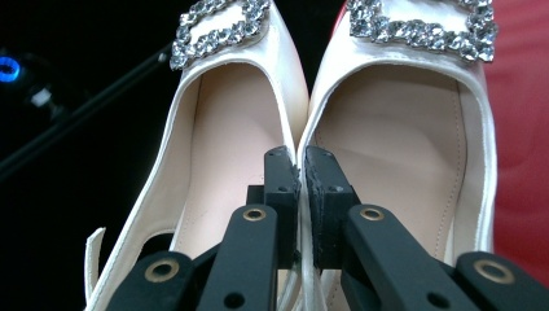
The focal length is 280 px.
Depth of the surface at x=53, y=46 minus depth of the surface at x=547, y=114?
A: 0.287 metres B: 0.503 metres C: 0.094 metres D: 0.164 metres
B

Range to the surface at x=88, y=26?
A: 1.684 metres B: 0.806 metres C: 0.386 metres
B

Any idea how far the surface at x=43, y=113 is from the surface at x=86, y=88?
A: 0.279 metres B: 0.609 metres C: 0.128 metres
C

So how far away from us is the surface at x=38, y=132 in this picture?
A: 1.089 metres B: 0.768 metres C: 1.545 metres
B

